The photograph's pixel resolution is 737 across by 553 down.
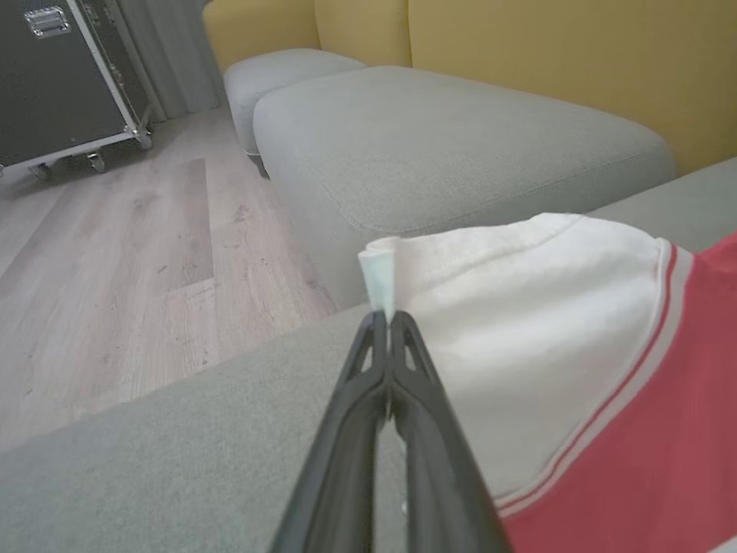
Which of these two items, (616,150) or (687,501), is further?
(616,150)

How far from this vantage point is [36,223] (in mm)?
1613

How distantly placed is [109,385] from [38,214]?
4.556 ft

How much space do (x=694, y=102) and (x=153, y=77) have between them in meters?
3.23

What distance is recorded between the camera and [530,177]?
0.51 metres

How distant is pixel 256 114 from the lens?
1214mm

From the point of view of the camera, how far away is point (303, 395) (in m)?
0.24

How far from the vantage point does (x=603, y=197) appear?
52.3cm

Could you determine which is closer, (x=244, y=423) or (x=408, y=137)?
(x=244, y=423)

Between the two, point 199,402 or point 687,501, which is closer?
point 687,501

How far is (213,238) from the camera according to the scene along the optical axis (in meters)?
1.26

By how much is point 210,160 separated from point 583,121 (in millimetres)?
1762

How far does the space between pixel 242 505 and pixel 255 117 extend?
1.25 m

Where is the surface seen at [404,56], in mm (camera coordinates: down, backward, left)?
(-815, -1409, -135)

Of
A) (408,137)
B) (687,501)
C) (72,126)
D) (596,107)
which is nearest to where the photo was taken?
(687,501)

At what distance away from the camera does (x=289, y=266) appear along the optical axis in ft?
3.46

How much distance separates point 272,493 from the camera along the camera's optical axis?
189 millimetres

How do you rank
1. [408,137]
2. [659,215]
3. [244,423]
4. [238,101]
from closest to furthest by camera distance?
[244,423]
[659,215]
[408,137]
[238,101]

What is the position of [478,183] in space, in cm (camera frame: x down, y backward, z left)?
(-12.5, -50.0, -14.7)

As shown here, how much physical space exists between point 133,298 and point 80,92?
1.43m

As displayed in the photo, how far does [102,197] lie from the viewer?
174.8 cm

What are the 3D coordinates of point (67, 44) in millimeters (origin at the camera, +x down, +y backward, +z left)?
(-1051, -1729, 1362)

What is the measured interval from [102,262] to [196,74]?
2204 millimetres
